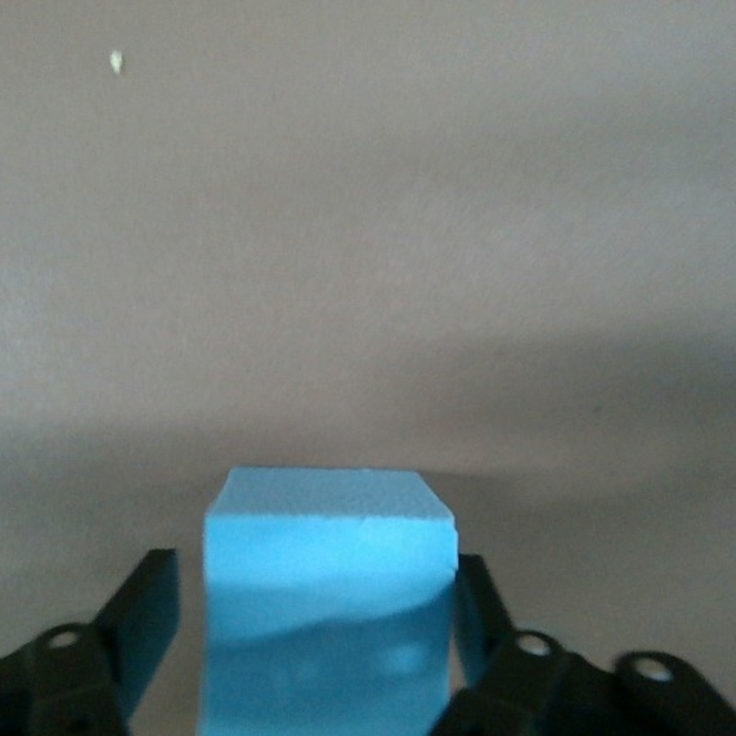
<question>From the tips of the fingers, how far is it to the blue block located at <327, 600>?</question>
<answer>About 3.0 cm.</answer>
